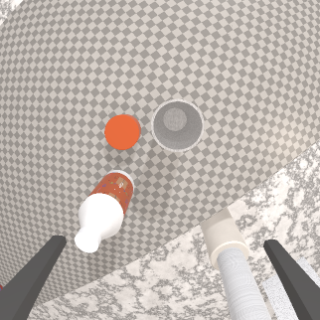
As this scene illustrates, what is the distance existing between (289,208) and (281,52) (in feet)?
4.773

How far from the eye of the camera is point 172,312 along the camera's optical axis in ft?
5.753

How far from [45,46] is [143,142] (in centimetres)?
27.5

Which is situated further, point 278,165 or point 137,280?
point 137,280

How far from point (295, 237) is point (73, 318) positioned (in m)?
2.498

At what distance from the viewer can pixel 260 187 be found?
4.532 feet

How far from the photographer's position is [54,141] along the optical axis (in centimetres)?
38.4

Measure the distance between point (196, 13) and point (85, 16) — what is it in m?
0.201

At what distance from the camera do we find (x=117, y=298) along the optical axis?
5.645 ft

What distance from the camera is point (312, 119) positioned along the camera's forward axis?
0.352 metres

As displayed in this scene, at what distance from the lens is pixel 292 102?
0.347 meters

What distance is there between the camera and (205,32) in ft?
1.064

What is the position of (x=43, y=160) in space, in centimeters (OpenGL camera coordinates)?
(-23.8, 0.1, -39.5)

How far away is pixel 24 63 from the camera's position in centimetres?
34.4

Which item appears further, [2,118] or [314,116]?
[2,118]

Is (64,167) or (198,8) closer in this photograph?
(198,8)

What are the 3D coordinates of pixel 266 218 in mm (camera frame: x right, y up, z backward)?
(805, -434, -1443)

